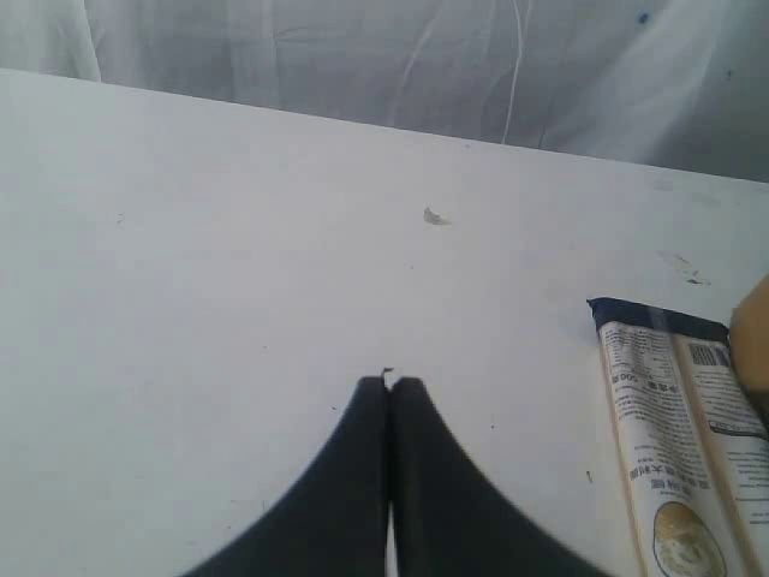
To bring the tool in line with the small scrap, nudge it right.
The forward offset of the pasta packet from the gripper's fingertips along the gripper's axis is 0.161 m.
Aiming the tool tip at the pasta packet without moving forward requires 0.150 m to the right and 0.123 m down.
